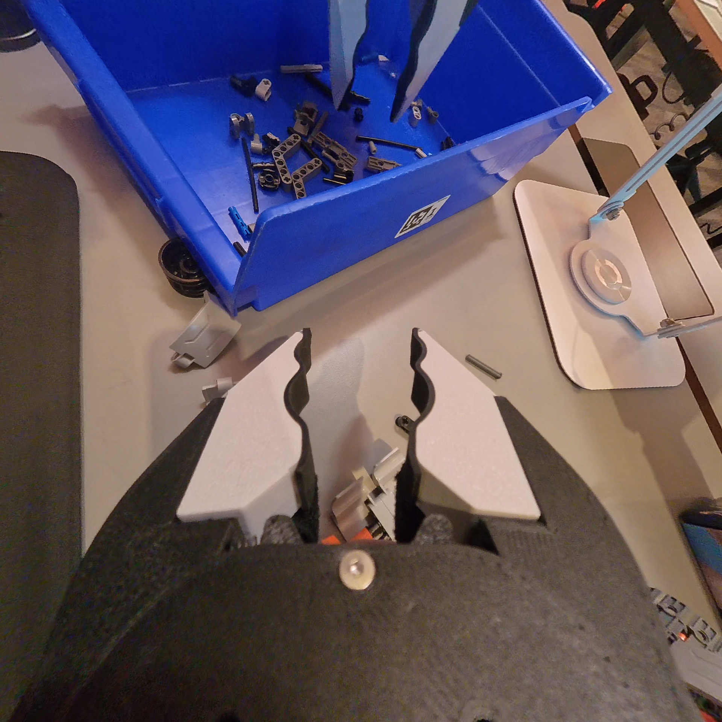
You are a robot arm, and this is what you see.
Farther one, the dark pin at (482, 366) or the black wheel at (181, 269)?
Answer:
The dark pin sits farther back.
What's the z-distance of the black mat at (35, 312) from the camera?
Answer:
I'd estimate 0.148 metres.
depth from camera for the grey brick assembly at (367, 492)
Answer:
Looks like 0.180 metres.
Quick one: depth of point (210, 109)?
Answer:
Around 0.230 metres.
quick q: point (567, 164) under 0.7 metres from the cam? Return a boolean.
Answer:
True
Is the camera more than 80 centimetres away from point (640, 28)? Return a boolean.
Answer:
True
